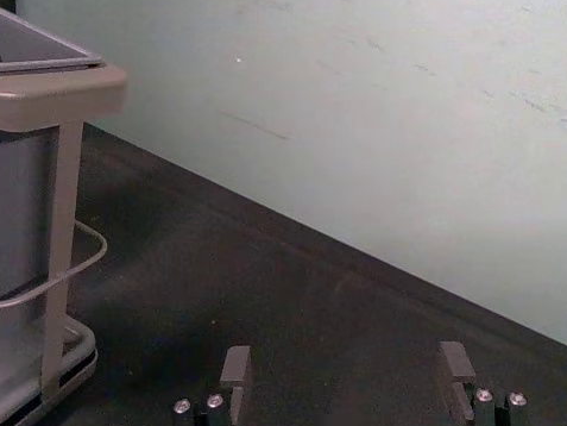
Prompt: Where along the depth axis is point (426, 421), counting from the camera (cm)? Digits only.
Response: 28

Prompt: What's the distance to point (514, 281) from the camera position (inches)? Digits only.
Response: 27

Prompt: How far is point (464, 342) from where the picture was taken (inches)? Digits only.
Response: 14

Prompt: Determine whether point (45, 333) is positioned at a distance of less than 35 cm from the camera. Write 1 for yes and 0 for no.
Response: 1

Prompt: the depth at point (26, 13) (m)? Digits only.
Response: 0.82

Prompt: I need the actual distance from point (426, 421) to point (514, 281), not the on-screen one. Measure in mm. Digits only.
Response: 481

